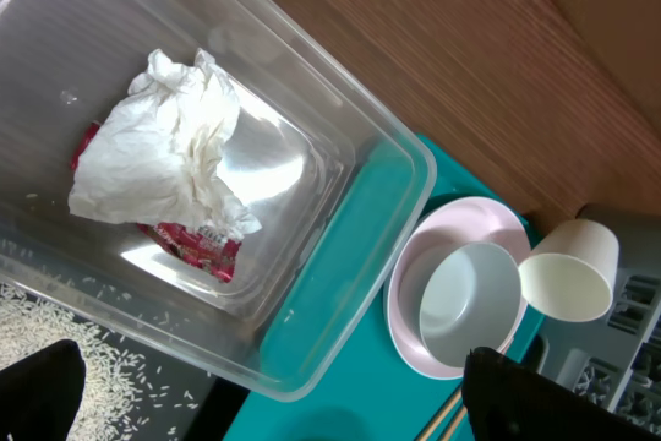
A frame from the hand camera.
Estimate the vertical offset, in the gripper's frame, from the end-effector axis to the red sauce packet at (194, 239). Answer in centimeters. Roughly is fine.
Down: 6 centimetres
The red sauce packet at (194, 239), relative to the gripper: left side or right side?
Left
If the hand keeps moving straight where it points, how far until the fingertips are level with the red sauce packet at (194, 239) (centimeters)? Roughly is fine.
17 centimetres
